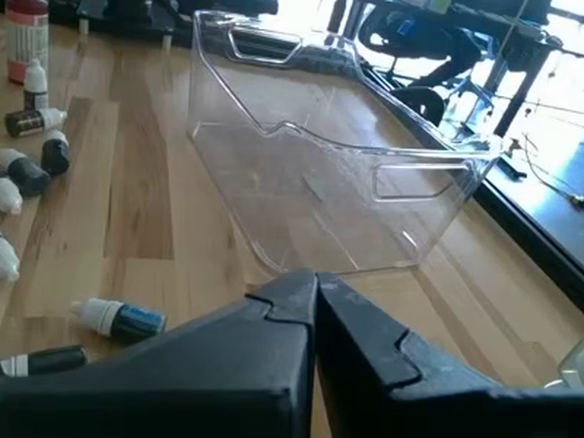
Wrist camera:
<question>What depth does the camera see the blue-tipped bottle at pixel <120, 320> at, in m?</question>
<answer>The blue-tipped bottle at pixel <120, 320> sits about 0.232 m away.</answer>
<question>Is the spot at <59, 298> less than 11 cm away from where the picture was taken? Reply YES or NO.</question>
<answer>NO</answer>
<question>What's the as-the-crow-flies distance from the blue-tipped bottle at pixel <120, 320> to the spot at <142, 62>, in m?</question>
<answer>About 0.423 m.</answer>
